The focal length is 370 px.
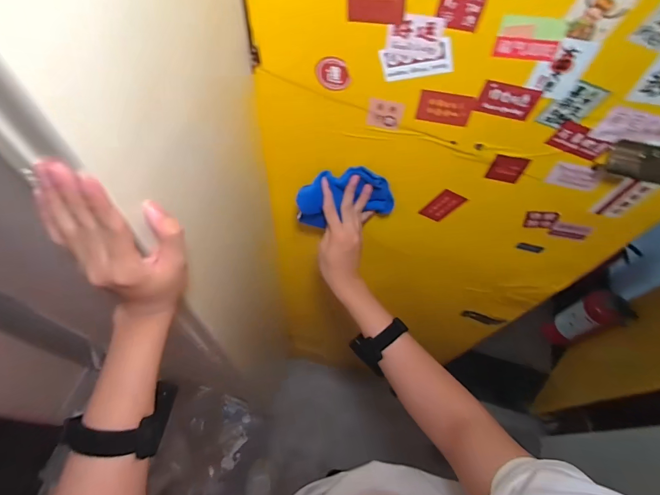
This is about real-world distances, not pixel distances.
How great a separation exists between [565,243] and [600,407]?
139.7 cm

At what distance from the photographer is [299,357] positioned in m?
1.499

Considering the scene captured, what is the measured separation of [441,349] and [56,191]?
106.7 cm

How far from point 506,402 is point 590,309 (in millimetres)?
547

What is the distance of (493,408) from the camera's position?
64.09 inches

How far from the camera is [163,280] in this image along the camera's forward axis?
308 millimetres

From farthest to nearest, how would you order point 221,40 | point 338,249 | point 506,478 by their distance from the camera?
1. point 338,249
2. point 221,40
3. point 506,478

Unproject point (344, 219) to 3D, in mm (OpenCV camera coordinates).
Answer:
(21, -41, 542)

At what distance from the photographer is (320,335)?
148.6 centimetres

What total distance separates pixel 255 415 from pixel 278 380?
0.159 m

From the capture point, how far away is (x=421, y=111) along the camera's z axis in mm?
409

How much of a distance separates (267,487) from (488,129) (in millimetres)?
1400

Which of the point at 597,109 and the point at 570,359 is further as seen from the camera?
the point at 570,359

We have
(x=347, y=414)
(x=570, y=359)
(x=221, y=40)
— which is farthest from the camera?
(x=570, y=359)

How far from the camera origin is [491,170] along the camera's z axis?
45.3 cm

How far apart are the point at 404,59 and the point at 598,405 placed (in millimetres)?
1739

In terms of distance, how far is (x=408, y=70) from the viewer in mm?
370

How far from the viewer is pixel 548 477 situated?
0.305 meters

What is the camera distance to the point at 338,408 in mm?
1477

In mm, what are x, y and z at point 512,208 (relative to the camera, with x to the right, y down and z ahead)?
(301, -65, 608)

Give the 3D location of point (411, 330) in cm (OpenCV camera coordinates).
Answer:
(25.0, 25.2, 112.6)

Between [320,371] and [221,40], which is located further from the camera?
[320,371]
